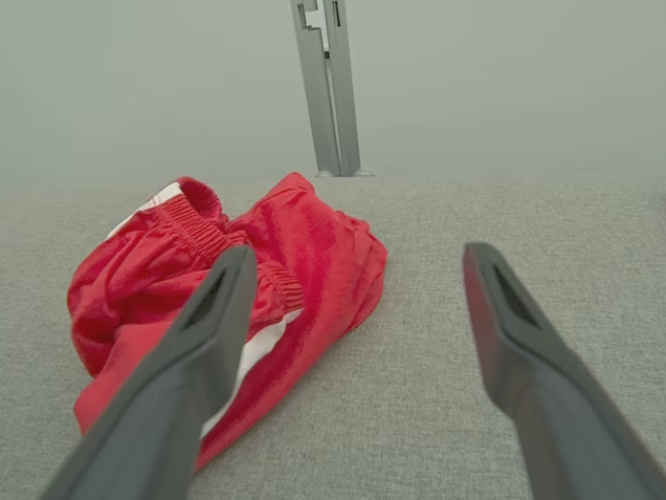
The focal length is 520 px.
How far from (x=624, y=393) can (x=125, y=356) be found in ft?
0.765

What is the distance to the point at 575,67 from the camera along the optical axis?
0.697 meters

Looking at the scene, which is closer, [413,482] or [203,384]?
[203,384]

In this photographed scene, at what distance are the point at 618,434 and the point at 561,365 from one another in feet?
0.039

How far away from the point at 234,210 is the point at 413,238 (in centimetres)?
17.1

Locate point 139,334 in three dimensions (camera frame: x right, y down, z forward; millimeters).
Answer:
(-91, 40, 247)

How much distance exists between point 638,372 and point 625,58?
1.921 ft

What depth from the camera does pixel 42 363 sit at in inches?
12.52

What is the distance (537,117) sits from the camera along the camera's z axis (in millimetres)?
746

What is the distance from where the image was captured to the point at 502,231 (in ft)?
1.231

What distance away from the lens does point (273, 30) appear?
2.500 ft

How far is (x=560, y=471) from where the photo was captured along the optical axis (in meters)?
0.065

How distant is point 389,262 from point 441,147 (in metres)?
0.496

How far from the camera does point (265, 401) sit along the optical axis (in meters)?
0.254

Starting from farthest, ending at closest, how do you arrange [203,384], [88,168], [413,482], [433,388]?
[88,168], [433,388], [413,482], [203,384]

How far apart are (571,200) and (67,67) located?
0.833 meters

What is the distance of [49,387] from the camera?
299mm

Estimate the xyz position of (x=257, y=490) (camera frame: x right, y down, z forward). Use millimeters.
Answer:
(-33, 105, 232)

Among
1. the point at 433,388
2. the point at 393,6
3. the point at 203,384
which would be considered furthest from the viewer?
the point at 393,6

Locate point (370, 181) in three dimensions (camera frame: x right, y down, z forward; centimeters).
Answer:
(3.6, -6.5, 49.1)

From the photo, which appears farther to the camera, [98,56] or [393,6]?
[98,56]

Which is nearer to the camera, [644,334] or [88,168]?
[644,334]

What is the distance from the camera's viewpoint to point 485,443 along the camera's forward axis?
0.233 m
